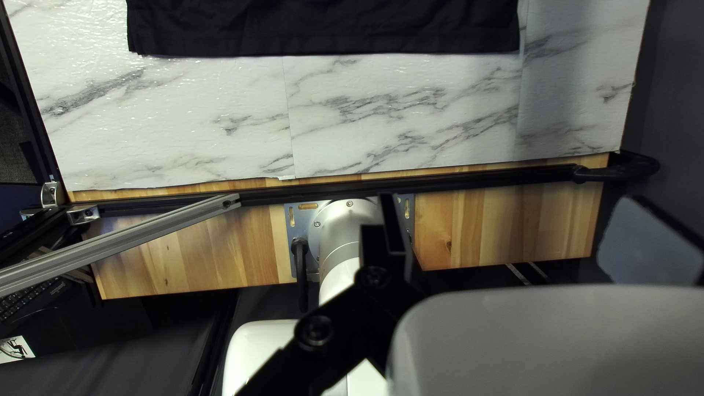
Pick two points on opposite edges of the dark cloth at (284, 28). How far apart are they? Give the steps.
True size ≈ 47.1 cm
Edges: (127, 28), (518, 28)
Apparent size = 518 − 127 = 391 px
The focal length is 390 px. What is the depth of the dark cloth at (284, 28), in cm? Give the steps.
Depth = focal length × true size / apparent size = 390 × 47.1 / 391 = 47.0 cm
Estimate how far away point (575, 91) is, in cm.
51.6
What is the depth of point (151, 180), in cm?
52.1
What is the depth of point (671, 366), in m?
0.064
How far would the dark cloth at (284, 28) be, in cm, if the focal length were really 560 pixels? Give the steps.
Depth = focal length × true size / apparent size = 560 × 47.1 / 391 = 67.5 cm
